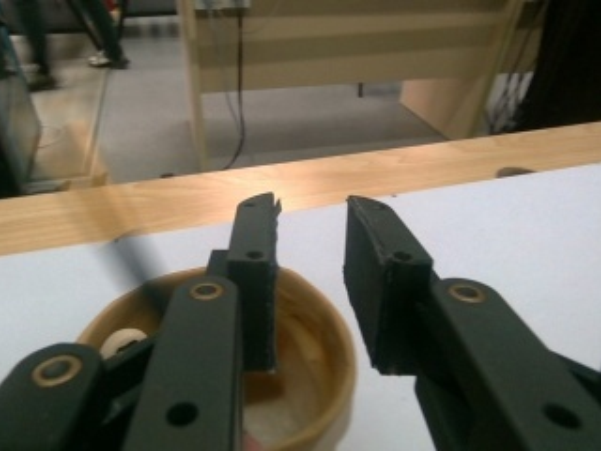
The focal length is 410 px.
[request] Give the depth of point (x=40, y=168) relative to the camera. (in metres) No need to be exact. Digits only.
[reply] 1.61
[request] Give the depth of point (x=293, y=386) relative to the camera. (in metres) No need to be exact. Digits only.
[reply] 0.14
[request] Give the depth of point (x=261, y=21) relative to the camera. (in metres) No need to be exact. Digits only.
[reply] 1.30
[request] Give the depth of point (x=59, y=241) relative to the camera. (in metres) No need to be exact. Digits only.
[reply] 0.28
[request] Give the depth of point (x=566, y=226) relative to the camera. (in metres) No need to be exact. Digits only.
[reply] 0.30
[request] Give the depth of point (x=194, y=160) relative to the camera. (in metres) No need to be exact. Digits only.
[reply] 1.71
